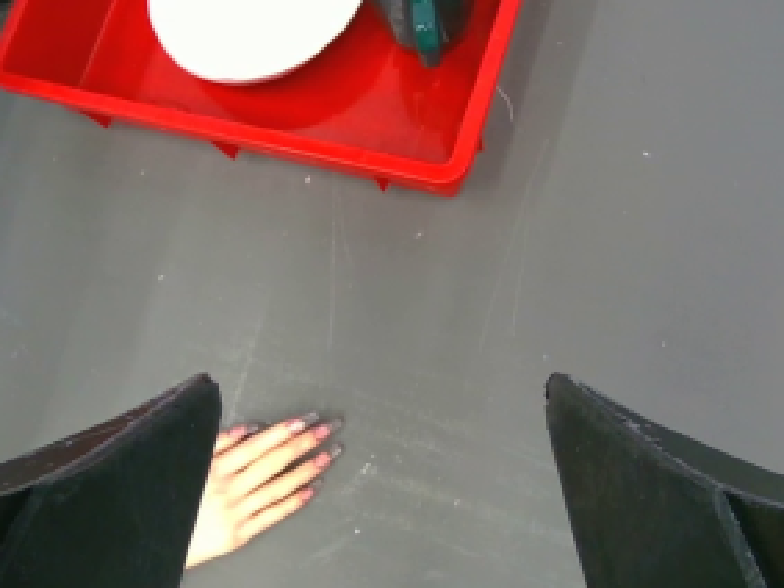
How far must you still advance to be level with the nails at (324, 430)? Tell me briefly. Roughly 0.121 meters.
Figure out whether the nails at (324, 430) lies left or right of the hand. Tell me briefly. From what I can see, left.
